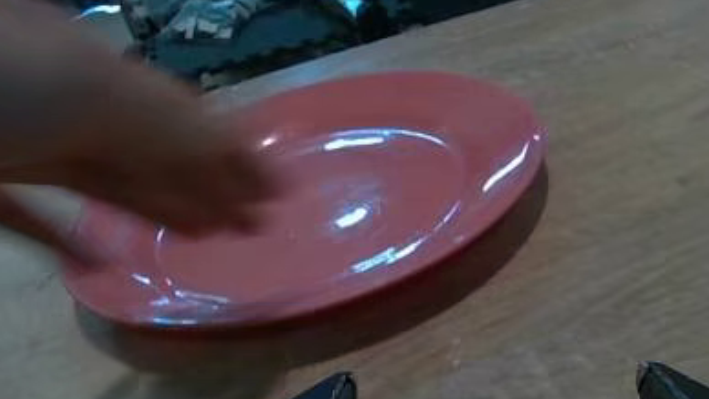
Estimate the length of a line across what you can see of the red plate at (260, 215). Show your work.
Real size ≈ 20.7 cm
Endpoints: (65, 281), (540, 123)
Apparent size = √((540 − 65)² + (281 − 123)²) = 501 px
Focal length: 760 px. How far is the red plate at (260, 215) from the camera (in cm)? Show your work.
Distance = focal length × real size ÷ apparent size = 760 × 20.7 ÷ 501 = 31.4 cm
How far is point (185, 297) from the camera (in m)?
0.297
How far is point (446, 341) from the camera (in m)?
0.250
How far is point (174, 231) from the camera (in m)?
0.229
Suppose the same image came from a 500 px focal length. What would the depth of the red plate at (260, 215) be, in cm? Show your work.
Distance = focal length × real size ÷ apparent size = 500 × 20.7 ÷ 501 = 20.7 cm
